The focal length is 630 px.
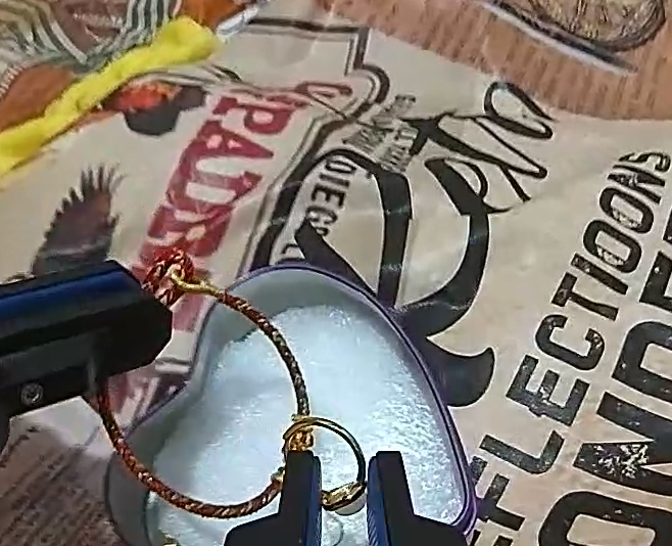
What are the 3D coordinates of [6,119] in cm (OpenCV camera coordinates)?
(-37.4, -18.1, 63.7)

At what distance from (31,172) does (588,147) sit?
0.920 feet

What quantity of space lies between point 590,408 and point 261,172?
161mm

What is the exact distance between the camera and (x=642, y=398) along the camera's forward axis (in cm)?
18.3

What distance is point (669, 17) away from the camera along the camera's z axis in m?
0.411

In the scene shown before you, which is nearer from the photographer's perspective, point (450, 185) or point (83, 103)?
point (450, 185)

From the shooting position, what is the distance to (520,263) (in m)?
0.215

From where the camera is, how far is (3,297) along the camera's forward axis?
12.7cm

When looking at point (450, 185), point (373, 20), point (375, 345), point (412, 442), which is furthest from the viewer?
point (373, 20)

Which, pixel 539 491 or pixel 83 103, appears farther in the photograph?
pixel 83 103

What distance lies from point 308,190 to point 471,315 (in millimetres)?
85

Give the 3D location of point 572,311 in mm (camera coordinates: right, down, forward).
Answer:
(80, 12, 204)

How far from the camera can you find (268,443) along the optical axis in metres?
0.173

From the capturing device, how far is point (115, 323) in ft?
0.424

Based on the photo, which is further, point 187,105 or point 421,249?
point 187,105

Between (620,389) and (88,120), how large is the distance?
0.863 ft

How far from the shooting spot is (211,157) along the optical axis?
0.268m

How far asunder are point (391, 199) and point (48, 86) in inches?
23.37

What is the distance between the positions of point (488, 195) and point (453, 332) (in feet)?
0.260

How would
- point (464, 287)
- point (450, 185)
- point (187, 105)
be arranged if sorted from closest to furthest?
point (464, 287) < point (450, 185) < point (187, 105)

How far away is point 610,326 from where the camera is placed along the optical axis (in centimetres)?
19.9

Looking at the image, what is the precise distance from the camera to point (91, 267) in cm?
14.4

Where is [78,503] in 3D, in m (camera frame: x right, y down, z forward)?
(-0.089, 0.078, 0.194)
